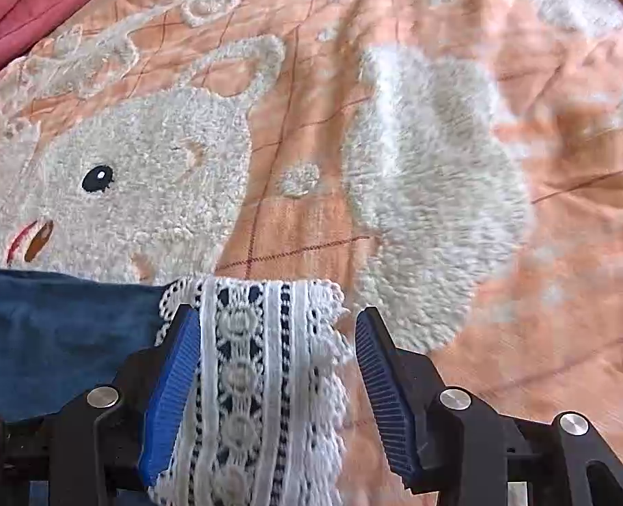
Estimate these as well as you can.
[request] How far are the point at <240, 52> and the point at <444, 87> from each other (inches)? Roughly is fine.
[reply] Around 7 in.
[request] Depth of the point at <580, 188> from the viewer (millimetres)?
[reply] Around 157 mm.
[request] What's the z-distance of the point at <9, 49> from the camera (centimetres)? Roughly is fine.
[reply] Around 59 cm.
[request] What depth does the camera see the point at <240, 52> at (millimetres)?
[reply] Around 302 mm.
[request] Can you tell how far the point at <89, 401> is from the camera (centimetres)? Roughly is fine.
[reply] Around 7 cm.
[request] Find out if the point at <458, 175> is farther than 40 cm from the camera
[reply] No.
